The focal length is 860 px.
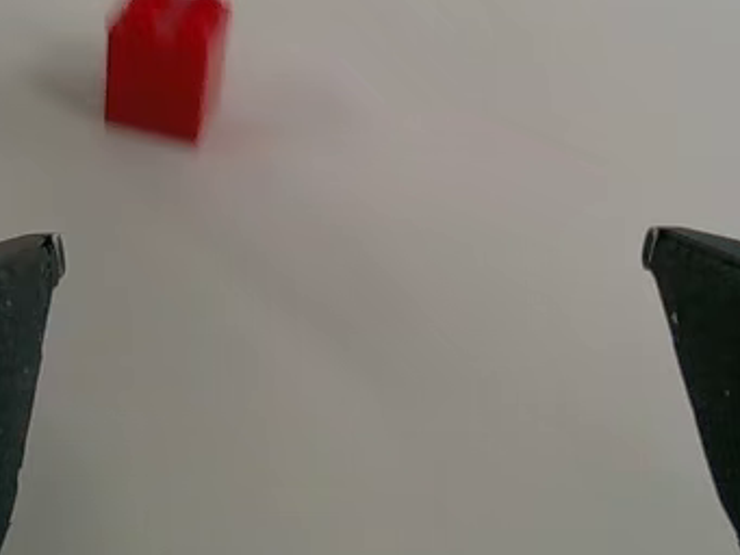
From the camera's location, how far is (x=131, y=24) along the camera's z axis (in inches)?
8.55

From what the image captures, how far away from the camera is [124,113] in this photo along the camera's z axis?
0.238 meters

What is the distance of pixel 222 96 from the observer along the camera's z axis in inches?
10.36

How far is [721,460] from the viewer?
0.090 meters

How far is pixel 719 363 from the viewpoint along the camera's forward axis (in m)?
0.091

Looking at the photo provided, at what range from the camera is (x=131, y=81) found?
230mm

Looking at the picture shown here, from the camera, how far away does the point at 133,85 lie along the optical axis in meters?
0.231

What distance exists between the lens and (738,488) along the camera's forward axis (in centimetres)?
8.7

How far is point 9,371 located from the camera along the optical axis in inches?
3.40
